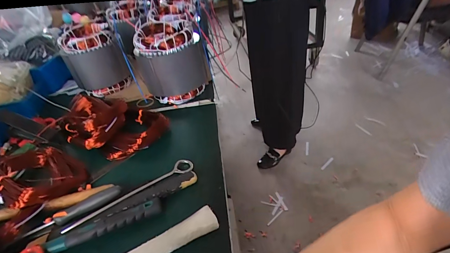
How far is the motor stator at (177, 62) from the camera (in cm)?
66.6
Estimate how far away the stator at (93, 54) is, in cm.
72.5
